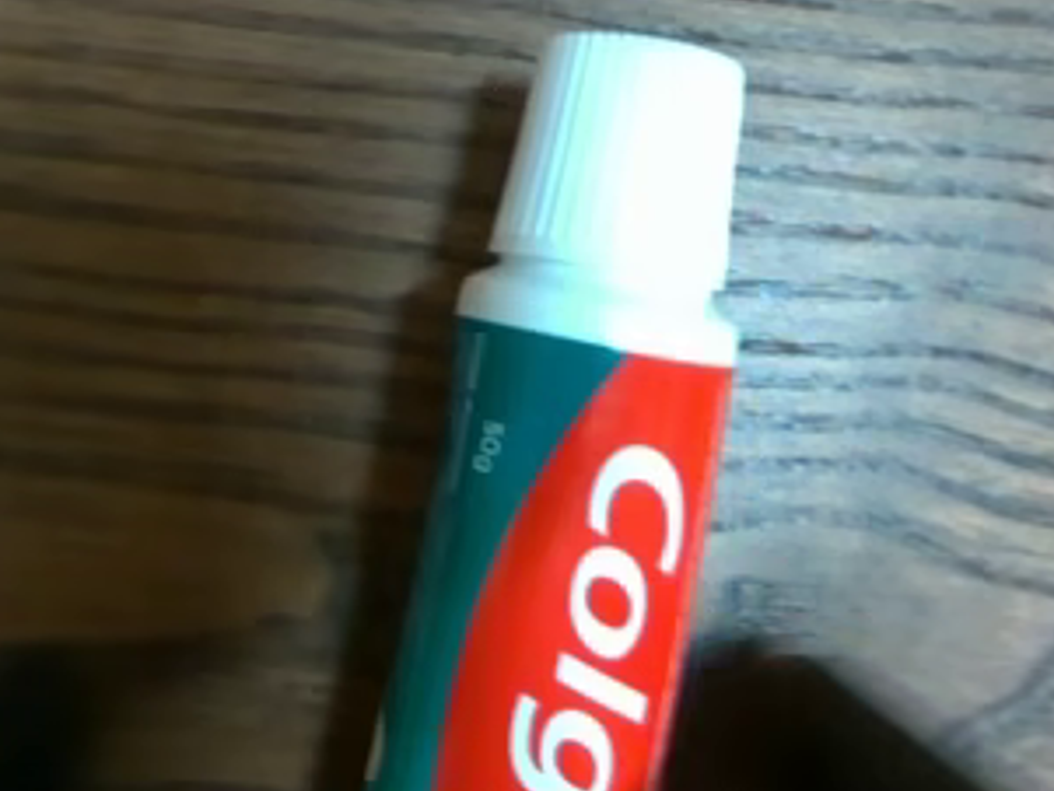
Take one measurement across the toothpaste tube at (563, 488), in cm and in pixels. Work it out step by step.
Actual span: about 2.0 cm
Opposite edges: (446, 468), (704, 514)
Span in pixels = sqrt((704 - 446)^2 + (514 - 468)^2) = 262 px
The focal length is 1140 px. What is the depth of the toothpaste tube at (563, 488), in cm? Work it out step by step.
Depth = focal length * actual span / span in pixels = 1140 * 2.0 / 262 = 8.7 cm
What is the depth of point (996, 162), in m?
0.107
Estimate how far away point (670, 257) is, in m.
0.088
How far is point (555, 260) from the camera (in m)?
0.086
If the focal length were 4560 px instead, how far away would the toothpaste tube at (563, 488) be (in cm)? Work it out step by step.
Depth = focal length * actual span / span in pixels = 4560 * 2.0 / 262 = 34.8 cm
